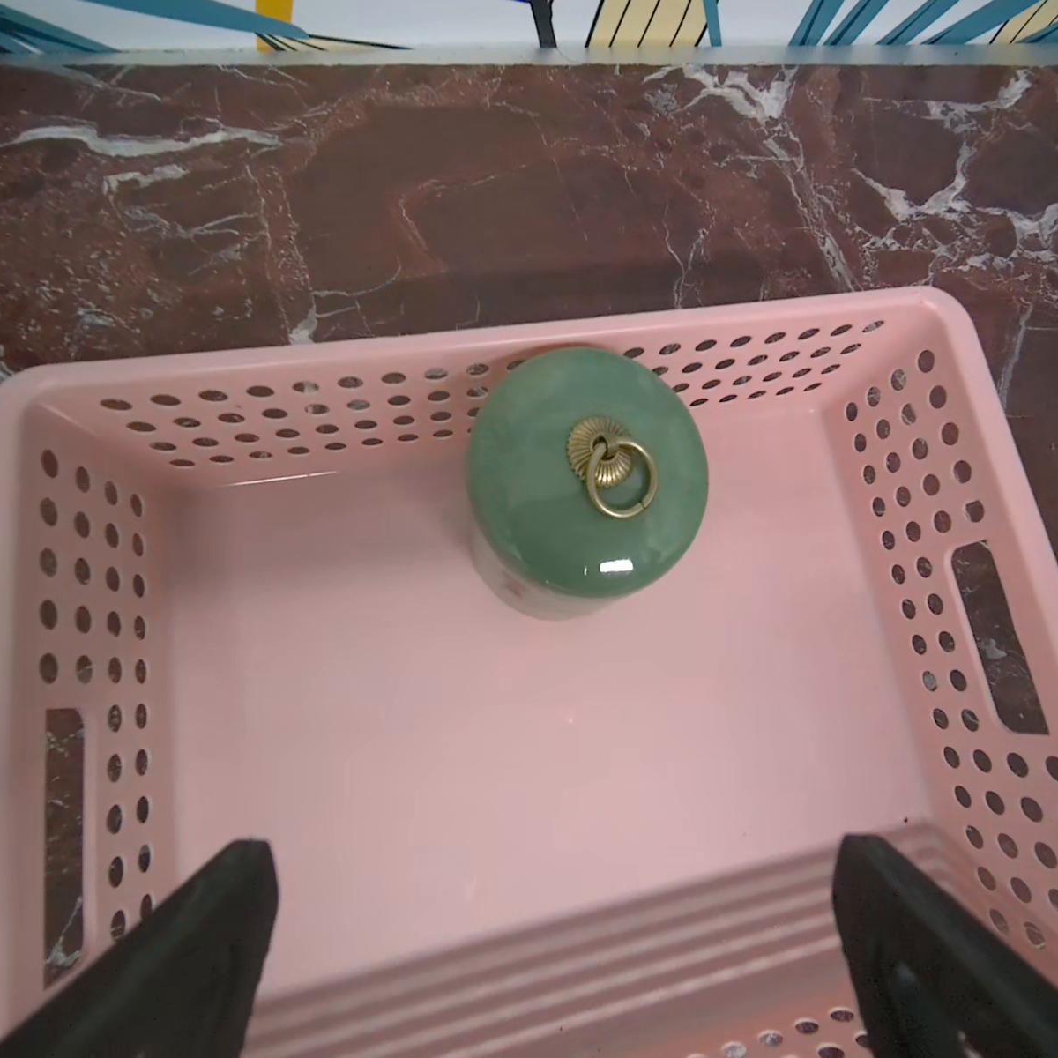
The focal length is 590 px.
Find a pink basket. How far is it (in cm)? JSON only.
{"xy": [1, 548], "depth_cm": 16.5}
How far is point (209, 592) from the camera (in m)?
0.245
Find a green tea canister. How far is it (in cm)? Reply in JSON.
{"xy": [587, 478], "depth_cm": 17.8}
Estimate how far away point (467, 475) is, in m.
0.188
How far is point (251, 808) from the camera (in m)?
0.230
